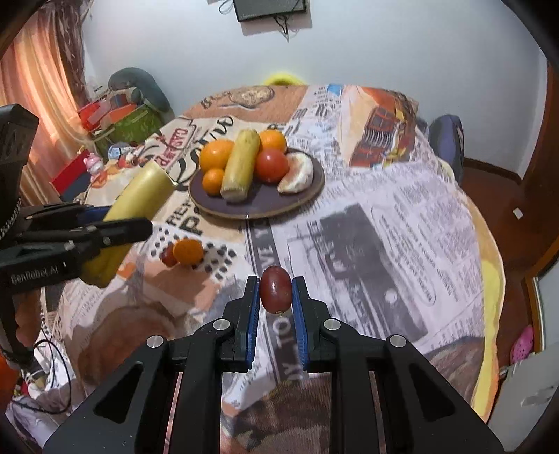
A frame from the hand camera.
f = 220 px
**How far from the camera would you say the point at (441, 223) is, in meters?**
Approx. 0.214 meters

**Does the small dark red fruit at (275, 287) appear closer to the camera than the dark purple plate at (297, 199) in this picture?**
Yes

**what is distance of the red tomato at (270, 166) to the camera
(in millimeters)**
Approx. 283 millimeters

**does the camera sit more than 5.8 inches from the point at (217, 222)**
Yes

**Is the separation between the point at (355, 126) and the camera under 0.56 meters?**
Yes

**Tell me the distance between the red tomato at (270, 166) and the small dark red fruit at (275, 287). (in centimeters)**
Approx. 20.4 centimeters

